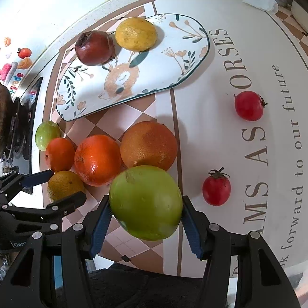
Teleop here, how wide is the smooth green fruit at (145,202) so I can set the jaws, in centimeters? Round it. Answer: 5 cm
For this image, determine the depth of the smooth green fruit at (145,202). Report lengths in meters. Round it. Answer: 0.09 m
